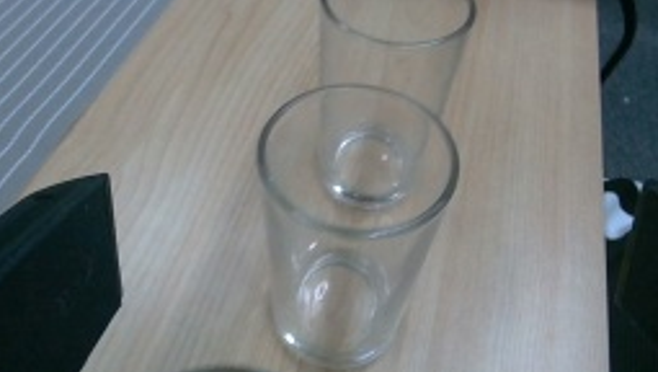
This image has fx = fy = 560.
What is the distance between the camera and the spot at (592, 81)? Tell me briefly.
From the viewpoint of this photo, the spot at (592, 81) is 0.376 m away.
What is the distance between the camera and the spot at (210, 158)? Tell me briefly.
From the viewpoint of this photo, the spot at (210, 158) is 0.313 m away.
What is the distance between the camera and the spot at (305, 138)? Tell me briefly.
From the viewpoint of this photo, the spot at (305, 138) is 0.198 m away.
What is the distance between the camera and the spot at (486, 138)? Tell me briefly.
From the viewpoint of this photo, the spot at (486, 138) is 0.337 m away.
